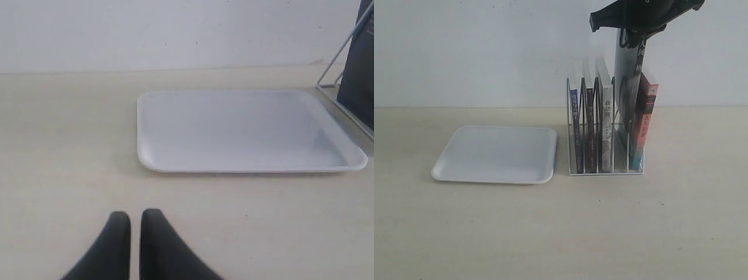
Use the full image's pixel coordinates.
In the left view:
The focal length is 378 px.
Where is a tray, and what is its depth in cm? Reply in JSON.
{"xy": [241, 133], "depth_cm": 50.0}
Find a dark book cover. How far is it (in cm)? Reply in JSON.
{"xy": [364, 71], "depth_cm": 50.3}
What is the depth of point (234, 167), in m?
0.438
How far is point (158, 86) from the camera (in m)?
0.638
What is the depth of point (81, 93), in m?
0.617
